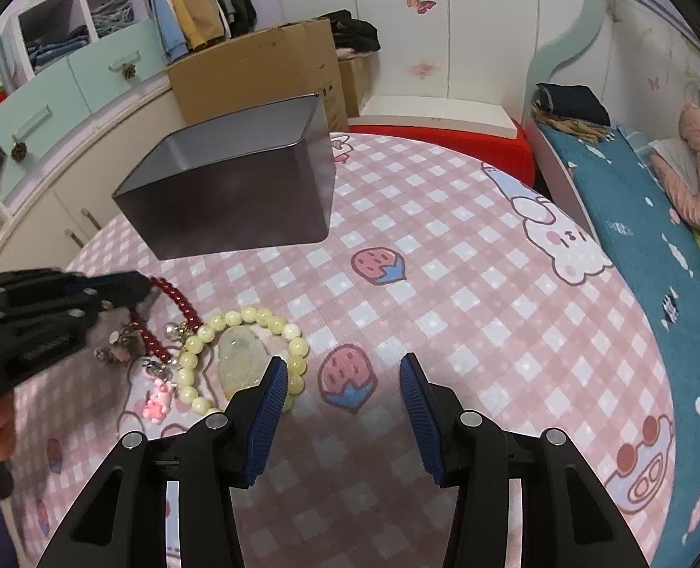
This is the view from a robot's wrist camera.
By how much does the camera's distance to the point at 118,276 exceed its distance to the point at 406,483? -> 2 inches.
